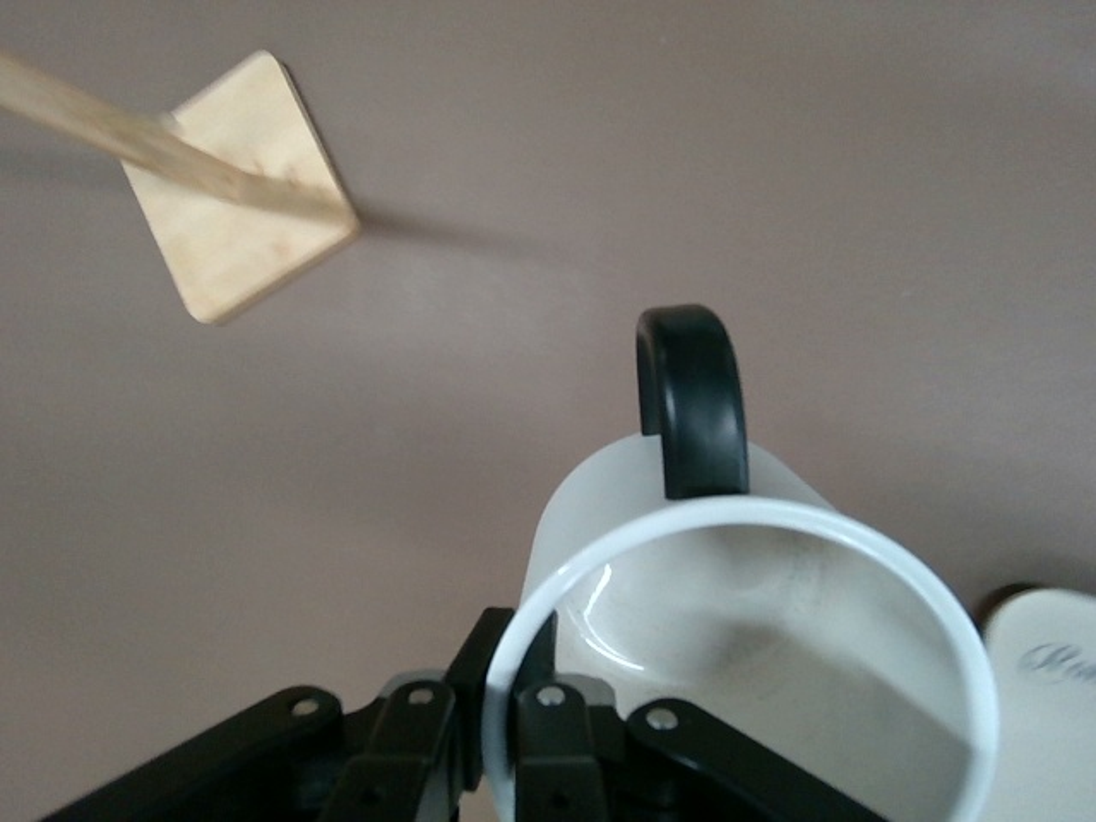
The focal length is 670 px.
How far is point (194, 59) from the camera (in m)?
0.532
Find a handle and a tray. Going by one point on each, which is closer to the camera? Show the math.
Handle: at (692, 399), depth: about 11.3 cm
Tray: at (1045, 685), depth: about 41.5 cm
Depths: 11.3 < 41.5
Answer: handle
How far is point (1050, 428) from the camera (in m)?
0.413
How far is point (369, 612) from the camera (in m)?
0.519
